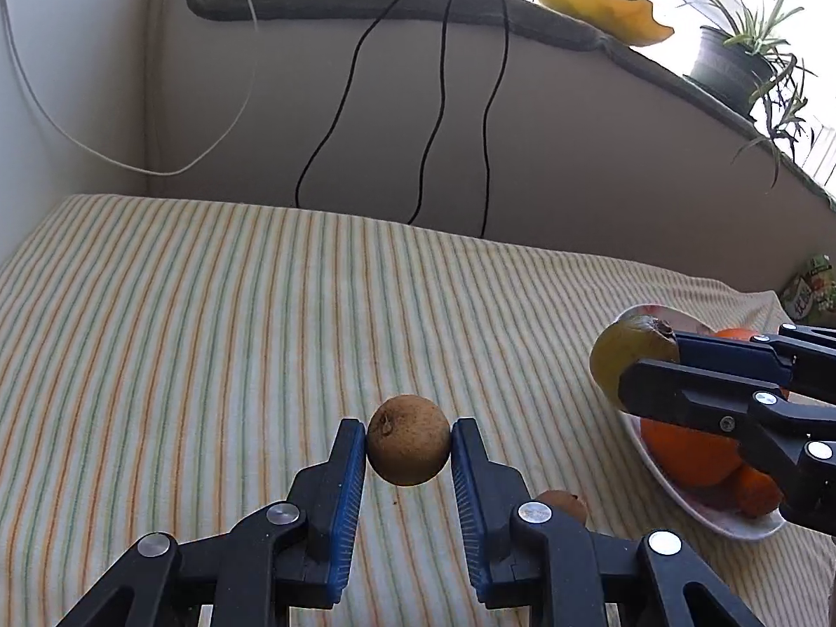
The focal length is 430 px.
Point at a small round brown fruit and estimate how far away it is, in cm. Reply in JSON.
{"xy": [407, 440], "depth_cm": 11.1}
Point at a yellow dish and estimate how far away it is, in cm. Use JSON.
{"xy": [598, 5], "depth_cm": 35.1}
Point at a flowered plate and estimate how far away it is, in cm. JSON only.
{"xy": [718, 517], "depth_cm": 16.4}
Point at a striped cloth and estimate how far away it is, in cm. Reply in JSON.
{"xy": [171, 345], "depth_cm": 19.2}
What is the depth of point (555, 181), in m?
0.488
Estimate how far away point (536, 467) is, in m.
0.197
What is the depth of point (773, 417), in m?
0.077
